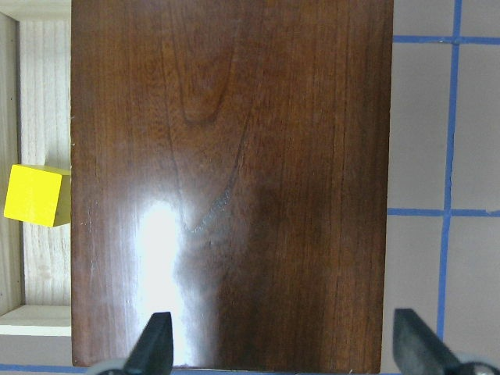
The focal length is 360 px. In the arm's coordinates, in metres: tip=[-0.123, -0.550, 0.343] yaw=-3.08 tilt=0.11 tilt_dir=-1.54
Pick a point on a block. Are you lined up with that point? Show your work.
Block: pixel (39, 191)
Spot straight below the gripper: (268, 259)
Offset right in the image ≈ -0.207 m
Offset up in the image ≈ 0.060 m
Image right, in the arm's axes = (cos(yaw), sin(yaw)) = (cos(-3.08), sin(-3.08)) = (-0.998, -0.062)
Image up, in the arm's axes = (-sin(yaw), cos(yaw)) = (0.062, -0.998)
Move = offset right × image right + offset up × image up = -0.207 × (-0.998, -0.062) + 0.060 × (0.062, -0.998) = (0.210, -0.047) m
Goal = tip + move = (-0.123, -0.550) + (0.210, -0.047) = (0.087, -0.597) m
Length of the move = √(0.210² + (-0.047)²) = 0.215 m
Lined up (within 0.02 m)? 0.215 ≥ 0.02, so no
